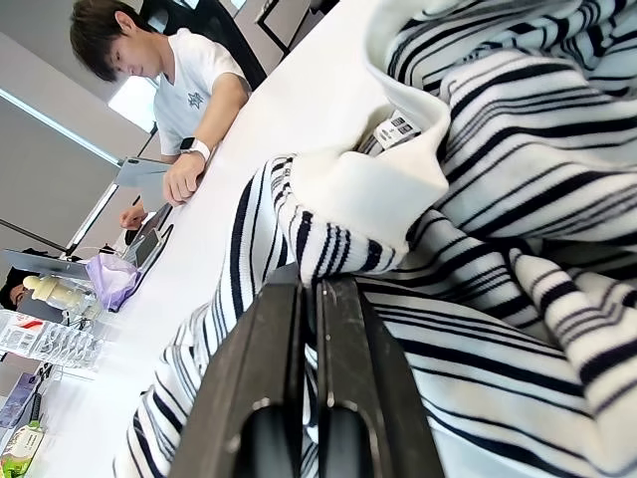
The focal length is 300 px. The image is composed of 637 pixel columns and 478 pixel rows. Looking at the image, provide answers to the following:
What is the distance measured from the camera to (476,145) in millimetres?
99

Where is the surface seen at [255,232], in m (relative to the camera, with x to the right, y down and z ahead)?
(-0.026, -0.009, 0.122)

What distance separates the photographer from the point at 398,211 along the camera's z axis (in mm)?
82

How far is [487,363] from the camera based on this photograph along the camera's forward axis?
0.264ft

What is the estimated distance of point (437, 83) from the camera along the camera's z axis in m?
0.115

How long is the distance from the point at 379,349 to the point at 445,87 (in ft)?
0.309

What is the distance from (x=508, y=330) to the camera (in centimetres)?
8.1

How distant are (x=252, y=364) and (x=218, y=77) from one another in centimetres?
97.5

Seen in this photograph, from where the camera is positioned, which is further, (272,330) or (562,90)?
(562,90)

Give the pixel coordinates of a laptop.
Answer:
(149, 239)

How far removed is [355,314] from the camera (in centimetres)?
6.6

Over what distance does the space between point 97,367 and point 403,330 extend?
0.606 m

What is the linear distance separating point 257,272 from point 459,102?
93 millimetres

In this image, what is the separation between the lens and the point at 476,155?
0.100 m

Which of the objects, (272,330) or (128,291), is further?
(128,291)

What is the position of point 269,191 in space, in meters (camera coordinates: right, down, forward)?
(-0.020, -0.025, 0.117)

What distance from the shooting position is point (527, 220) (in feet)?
0.313

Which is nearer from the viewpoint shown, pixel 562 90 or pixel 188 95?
pixel 562 90
